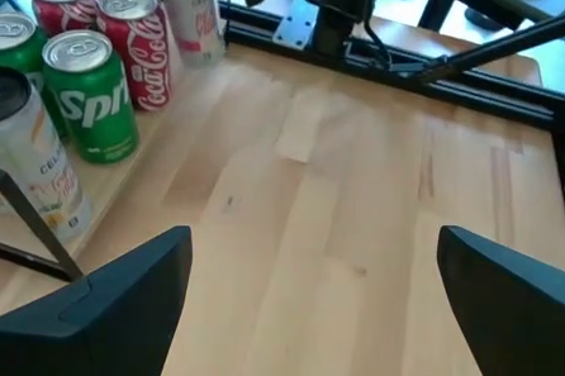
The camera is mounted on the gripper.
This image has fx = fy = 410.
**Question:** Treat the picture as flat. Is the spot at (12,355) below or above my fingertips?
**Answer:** Below.

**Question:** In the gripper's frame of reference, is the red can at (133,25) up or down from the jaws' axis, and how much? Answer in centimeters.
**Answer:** 5.3 cm up.

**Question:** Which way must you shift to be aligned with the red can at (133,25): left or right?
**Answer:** Left.

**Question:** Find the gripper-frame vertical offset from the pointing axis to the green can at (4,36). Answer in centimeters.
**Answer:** 4.6 cm up.

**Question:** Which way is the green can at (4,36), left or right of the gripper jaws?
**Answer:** Left.

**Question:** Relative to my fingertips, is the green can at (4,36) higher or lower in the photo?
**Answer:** Higher.

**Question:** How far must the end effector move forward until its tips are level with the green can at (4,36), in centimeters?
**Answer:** 25.1 cm.

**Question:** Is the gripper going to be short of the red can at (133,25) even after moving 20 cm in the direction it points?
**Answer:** Yes.

